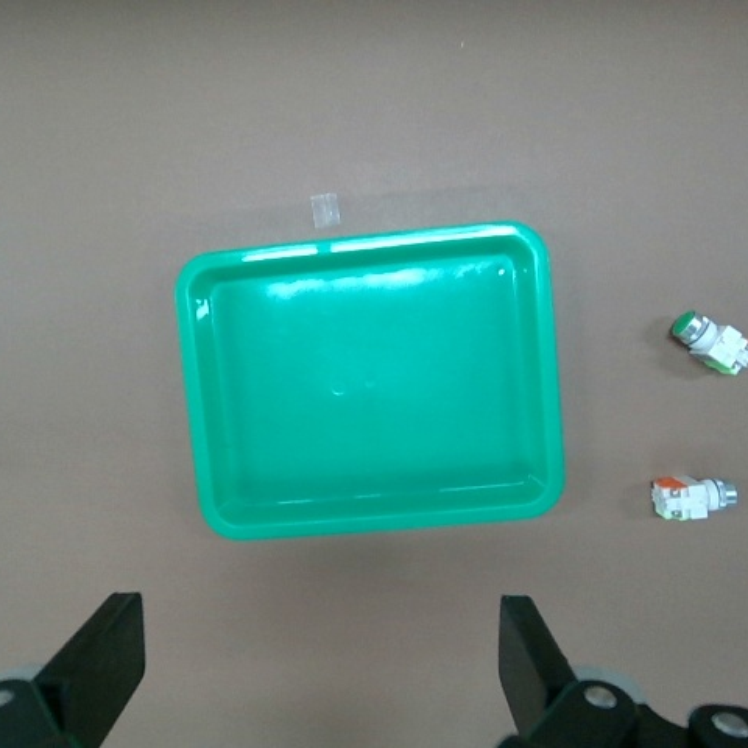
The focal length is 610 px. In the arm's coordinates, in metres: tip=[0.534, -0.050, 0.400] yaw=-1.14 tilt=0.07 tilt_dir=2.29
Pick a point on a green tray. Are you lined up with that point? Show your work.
Green tray: at (374, 384)
Where the gripper would land: (380, 400)
Error right in the image: about -0.005 m
Error up in the image: about 0.015 m
Image right, in the arm's axes = (cos(yaw), sin(yaw)) = (cos(-1.14), sin(-1.14)) = (0.418, -0.909)
Image up, in the arm's axes = (-sin(yaw), cos(yaw)) = (0.909, 0.418)
Move = error right * image right + error up * image up = -0.005 * (0.418, -0.909) + 0.015 * (0.909, 0.418) = (0.012, 0.011) m
Target = tip + move = (0.534, -0.050) + (0.012, 0.011) = (0.546, -0.039) m
Distance to move = sqrt(0.012^2 + 0.011^2) = 0.016 m
Lined up (within 0.02 m)? 0.016 < 0.02, so yes
